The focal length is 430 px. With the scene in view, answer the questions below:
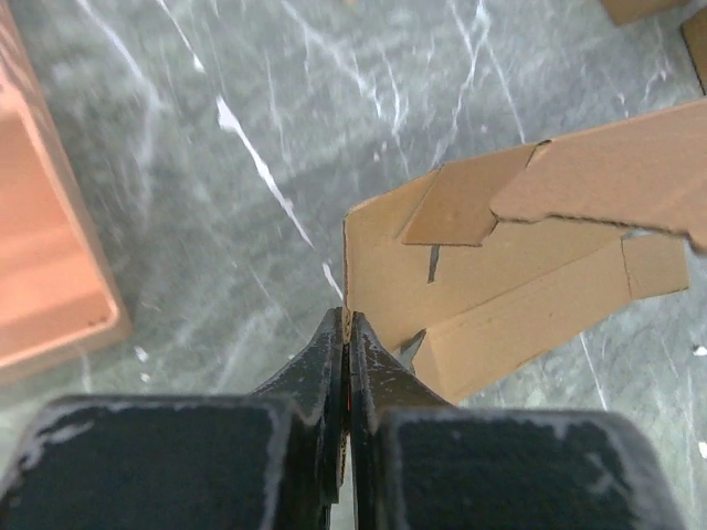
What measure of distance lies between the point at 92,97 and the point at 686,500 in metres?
0.435

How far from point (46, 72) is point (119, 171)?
6.4 cm

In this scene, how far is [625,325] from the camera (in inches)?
12.05

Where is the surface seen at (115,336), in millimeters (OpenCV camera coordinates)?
(-101, 29, 182)

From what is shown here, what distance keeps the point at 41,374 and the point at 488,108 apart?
31.5cm

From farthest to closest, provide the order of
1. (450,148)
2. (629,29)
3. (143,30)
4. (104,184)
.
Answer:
(629,29), (450,148), (143,30), (104,184)

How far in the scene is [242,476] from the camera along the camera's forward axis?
0.030 m

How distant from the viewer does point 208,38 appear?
25.5 cm

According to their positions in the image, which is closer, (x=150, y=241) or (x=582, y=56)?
(x=150, y=241)

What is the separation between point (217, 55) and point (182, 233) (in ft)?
0.371

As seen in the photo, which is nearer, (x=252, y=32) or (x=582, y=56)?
(x=252, y=32)

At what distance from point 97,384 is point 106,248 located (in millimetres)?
63

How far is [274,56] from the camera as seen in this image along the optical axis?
26.6 cm

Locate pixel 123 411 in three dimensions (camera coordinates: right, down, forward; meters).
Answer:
(-0.018, 0.011, 0.033)

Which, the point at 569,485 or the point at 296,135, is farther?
the point at 296,135

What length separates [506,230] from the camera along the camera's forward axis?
0.799 feet

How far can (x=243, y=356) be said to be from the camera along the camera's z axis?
21.4 centimetres

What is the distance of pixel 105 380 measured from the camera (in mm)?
192

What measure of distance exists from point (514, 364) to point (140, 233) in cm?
22.0

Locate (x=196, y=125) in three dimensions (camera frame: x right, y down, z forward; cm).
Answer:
(-8.6, -7.9, 23.8)

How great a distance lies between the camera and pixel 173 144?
0.231 metres

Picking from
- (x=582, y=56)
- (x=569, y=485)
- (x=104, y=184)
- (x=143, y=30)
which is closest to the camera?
(x=569, y=485)

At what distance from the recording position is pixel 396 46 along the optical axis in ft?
0.993
